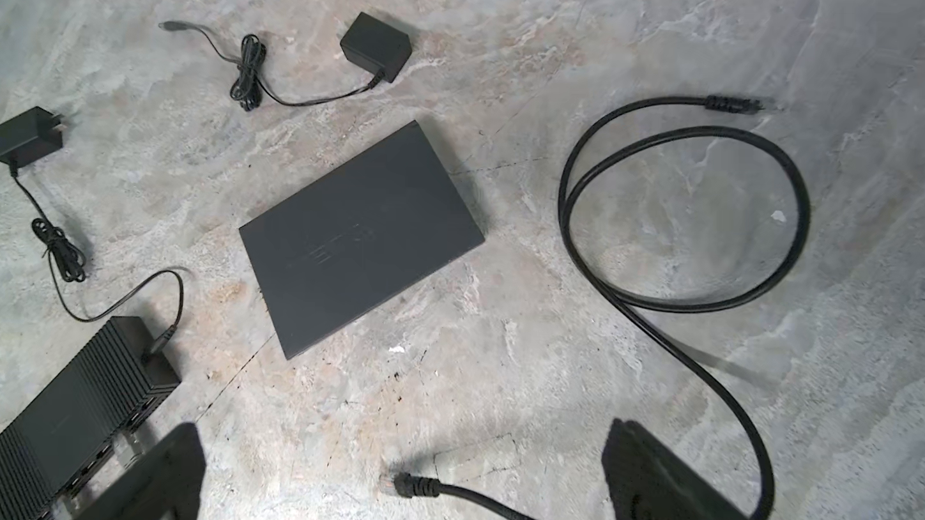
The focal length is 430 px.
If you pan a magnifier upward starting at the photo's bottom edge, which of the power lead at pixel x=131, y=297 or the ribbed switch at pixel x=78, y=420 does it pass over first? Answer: the ribbed switch
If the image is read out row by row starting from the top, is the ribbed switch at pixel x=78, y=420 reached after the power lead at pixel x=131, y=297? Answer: yes
